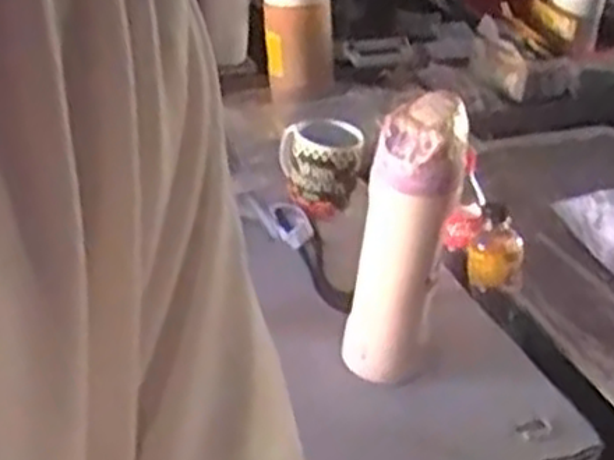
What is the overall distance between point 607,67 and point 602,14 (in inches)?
3.22

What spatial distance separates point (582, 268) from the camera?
3.625 feet

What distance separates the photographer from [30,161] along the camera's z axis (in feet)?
0.739

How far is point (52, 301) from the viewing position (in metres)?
0.232

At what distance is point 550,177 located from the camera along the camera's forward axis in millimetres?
1249

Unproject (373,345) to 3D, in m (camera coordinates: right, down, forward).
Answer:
(0.059, 0.102, 0.854)

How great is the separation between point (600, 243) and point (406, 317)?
36.1 cm

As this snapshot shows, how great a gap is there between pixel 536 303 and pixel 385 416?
0.264 m

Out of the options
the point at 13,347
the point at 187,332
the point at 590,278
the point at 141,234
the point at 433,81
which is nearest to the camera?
the point at 13,347

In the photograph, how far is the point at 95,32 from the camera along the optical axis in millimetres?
235

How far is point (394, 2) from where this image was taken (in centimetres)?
161.3

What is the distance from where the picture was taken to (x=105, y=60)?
0.236m

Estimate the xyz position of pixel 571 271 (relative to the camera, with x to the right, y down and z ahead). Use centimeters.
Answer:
(30.6, 4.8, 111.0)

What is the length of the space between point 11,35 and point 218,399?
5.13 inches

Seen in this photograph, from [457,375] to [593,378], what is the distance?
0.142 m

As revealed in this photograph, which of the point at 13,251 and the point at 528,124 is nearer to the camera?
the point at 13,251

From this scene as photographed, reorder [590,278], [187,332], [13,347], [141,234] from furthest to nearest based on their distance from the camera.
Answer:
[590,278] > [187,332] > [141,234] > [13,347]

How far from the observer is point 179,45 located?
0.260 meters

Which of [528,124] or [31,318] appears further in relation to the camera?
[528,124]

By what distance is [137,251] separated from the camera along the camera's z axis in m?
0.250

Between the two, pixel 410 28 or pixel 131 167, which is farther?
pixel 410 28

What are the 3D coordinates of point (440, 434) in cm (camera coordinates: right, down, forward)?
(11.9, 18.3, 86.4)

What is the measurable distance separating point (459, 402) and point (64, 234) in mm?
717
